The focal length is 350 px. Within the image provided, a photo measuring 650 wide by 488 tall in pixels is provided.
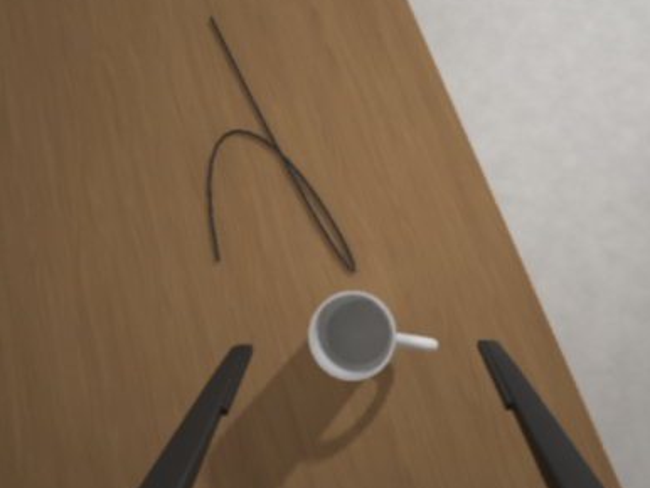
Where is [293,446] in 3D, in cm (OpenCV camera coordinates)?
(-2.7, 19.1, 32.8)

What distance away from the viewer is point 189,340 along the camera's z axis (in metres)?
0.37

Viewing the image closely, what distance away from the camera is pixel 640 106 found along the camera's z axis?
37.90 inches

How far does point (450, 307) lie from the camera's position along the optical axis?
333 mm

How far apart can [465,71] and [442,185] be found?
0.91 metres

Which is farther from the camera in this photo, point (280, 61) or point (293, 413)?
point (280, 61)

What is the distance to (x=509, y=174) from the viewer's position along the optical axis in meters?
0.98

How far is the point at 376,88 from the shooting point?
398mm

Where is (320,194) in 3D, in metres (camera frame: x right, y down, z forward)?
(-0.002, -0.052, 0.380)

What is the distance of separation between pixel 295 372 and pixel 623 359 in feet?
3.13

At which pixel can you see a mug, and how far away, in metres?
[357, 335], 0.337 metres

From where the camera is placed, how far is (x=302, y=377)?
0.34 m

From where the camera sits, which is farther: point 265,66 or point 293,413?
point 265,66

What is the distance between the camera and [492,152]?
100.2 cm

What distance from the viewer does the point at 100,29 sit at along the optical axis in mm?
471

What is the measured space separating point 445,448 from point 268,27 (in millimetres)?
494

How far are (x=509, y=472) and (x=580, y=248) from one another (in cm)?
83.8
